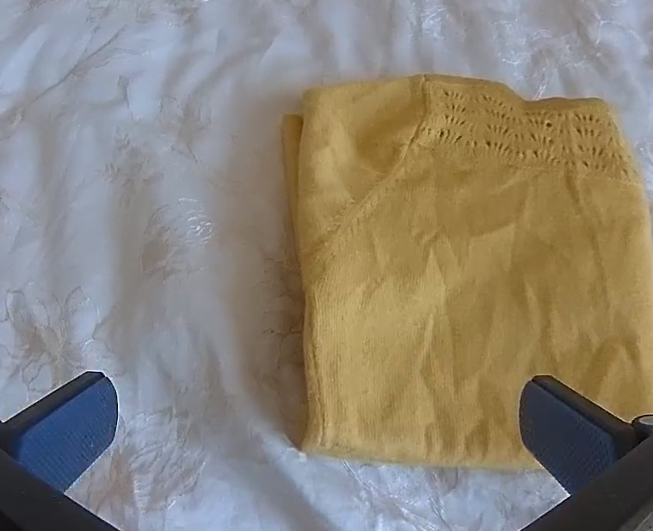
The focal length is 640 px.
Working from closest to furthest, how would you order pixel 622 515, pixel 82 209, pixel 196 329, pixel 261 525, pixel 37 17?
pixel 622 515, pixel 261 525, pixel 196 329, pixel 82 209, pixel 37 17

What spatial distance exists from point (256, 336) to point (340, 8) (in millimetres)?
282

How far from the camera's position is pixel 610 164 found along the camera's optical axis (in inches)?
14.05

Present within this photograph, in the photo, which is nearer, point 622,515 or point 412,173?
point 622,515

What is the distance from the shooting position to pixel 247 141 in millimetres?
396

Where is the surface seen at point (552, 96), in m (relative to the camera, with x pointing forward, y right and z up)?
(0.392, 0.151, 0.111)

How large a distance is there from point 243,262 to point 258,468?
0.112 meters

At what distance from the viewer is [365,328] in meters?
0.325

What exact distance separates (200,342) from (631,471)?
0.261 metres

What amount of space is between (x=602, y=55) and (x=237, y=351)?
36.2cm

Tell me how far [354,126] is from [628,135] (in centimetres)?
19.8

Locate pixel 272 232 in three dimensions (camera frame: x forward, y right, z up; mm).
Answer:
(358, -31, 18)

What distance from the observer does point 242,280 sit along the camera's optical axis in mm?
338

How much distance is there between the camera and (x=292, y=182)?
1.230ft

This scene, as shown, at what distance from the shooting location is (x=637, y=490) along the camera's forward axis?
0.245 feet

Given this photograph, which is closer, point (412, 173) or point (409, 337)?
point (409, 337)

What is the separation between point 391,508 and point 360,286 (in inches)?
4.56

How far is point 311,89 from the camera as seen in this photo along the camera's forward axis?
395 mm

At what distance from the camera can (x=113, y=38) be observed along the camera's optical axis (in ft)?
1.457

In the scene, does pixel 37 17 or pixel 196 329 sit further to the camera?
pixel 37 17

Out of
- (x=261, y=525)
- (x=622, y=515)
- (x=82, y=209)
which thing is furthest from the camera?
(x=82, y=209)

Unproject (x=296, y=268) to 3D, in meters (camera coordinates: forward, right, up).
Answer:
(0.345, -0.016, -0.001)

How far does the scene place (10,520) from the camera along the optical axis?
0.068 meters
